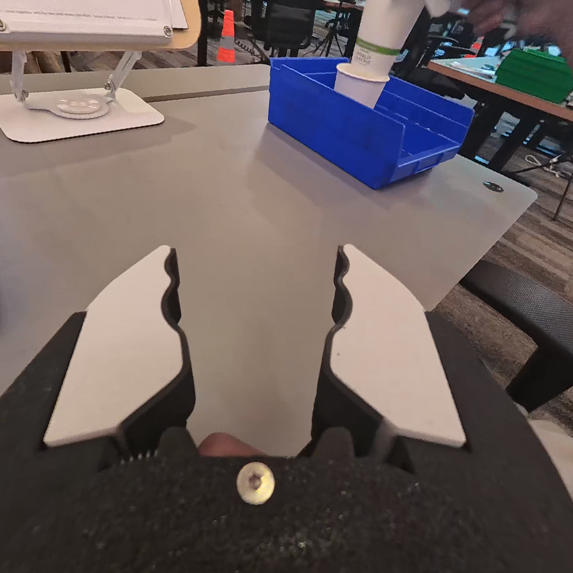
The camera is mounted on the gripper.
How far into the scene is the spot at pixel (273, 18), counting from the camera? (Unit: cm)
243.5
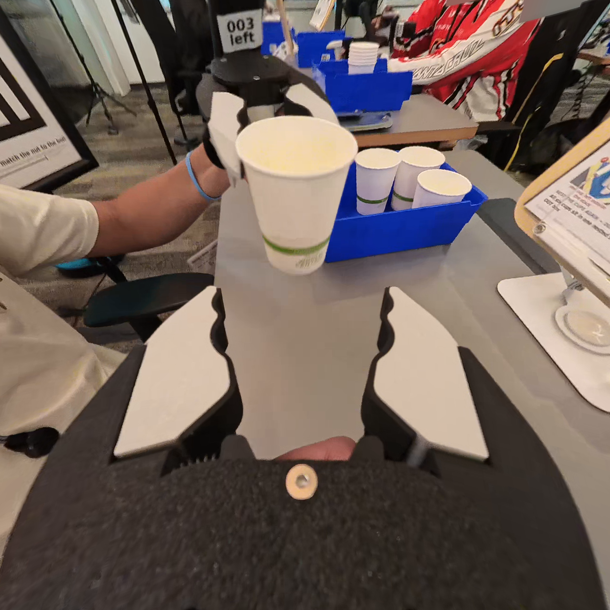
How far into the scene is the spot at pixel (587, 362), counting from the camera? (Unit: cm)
35.5
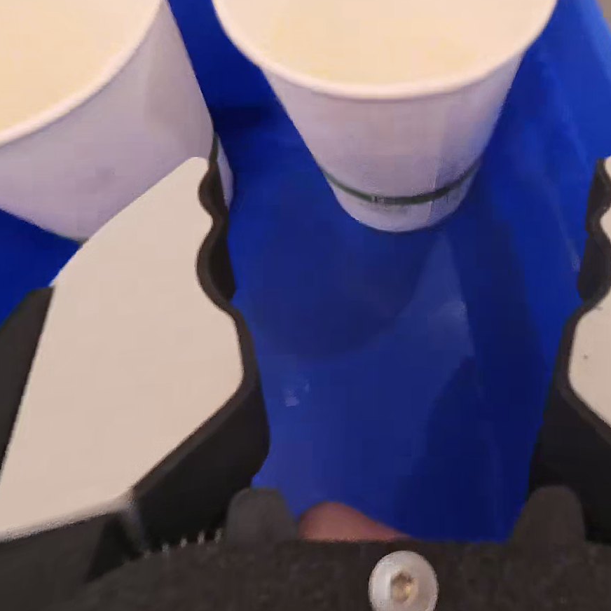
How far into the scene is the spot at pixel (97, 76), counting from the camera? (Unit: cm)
13.5
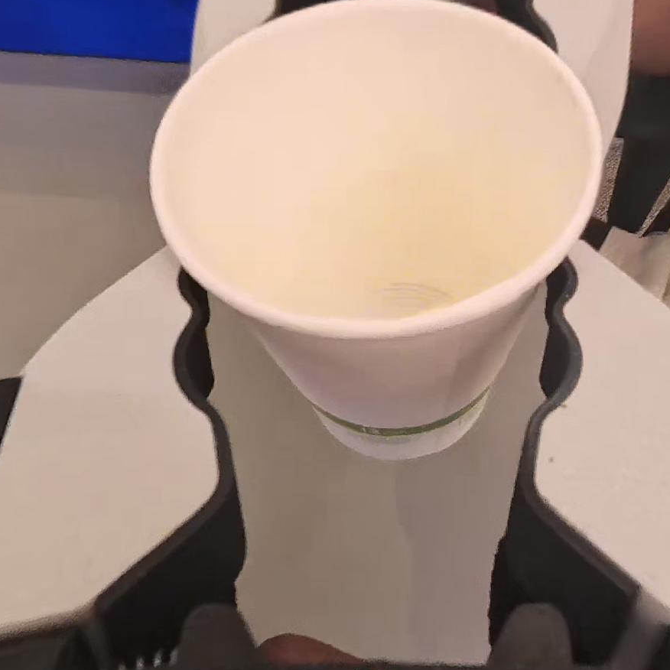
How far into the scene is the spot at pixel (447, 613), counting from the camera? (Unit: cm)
26.0
